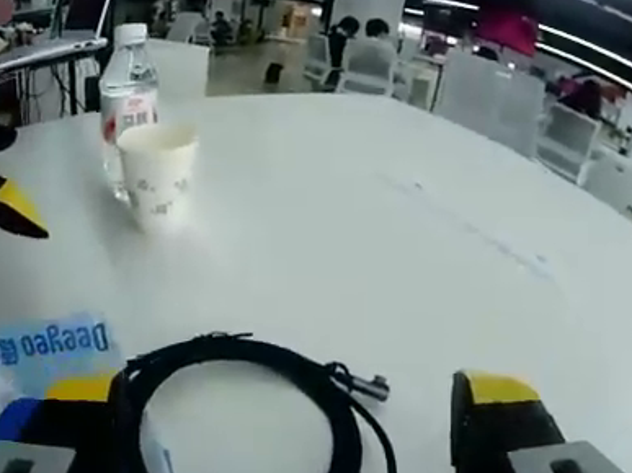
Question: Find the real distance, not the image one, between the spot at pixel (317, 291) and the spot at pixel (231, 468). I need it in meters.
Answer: 0.153

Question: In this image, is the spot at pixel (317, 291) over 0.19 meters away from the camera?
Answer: yes

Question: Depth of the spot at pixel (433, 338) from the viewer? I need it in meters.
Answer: 0.246

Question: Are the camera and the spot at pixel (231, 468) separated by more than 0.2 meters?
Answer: no

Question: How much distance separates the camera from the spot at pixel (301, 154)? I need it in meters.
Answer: 0.502

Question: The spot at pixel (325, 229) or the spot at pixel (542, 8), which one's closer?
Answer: spot at pixel (325, 229)

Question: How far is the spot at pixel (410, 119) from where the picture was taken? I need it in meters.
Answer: 0.849

